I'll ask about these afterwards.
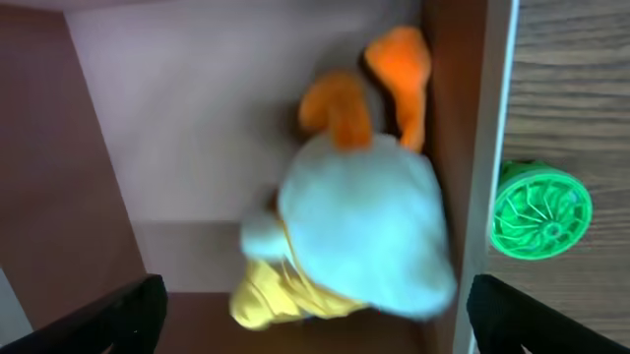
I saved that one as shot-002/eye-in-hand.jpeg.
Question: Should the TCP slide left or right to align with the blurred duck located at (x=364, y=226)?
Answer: Right.

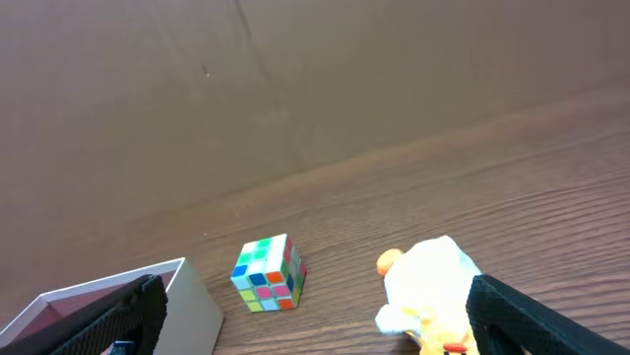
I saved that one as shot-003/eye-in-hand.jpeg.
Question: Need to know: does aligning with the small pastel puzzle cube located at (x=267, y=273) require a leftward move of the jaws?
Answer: Yes.

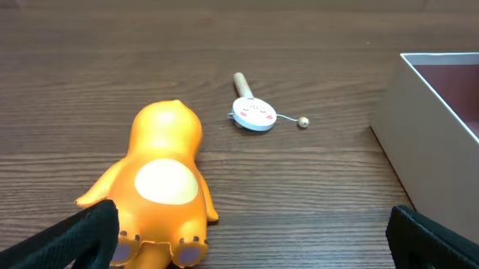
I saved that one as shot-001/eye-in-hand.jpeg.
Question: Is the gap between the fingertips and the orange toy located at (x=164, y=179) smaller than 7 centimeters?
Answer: No.

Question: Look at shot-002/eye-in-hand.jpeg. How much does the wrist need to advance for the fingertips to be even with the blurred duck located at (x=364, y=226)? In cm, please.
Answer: 3.4 centimeters.

